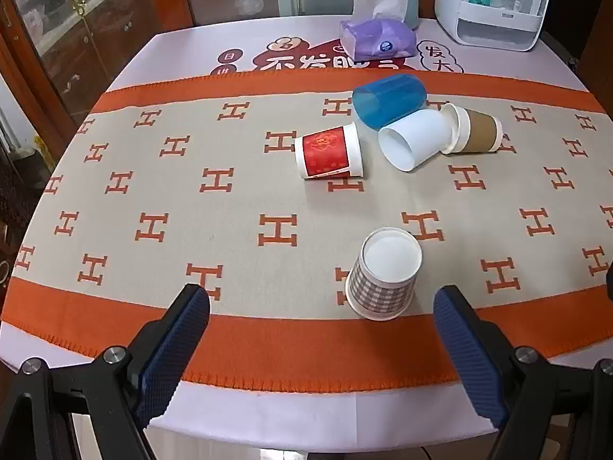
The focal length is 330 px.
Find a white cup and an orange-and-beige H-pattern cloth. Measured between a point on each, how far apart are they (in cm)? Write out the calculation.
White cup: at (417, 136), depth ≈ 41.7 cm
Orange-and-beige H-pattern cloth: at (176, 184), depth ≈ 45.0 cm
Difference across the image ≈ 34.9 cm
Depth difference = 45.0 − 41.7 = 3.3 cm
Total distance = √(difference across the image² + depth difference²) = √(34.9² + 3.3²) = 35.1 cm
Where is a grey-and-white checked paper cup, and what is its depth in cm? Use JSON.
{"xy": [382, 277], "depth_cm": 27.0}
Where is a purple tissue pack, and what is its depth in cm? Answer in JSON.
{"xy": [379, 38], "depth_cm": 59.9}
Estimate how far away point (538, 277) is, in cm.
34.3
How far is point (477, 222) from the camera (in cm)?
39.6
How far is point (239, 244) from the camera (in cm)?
39.0
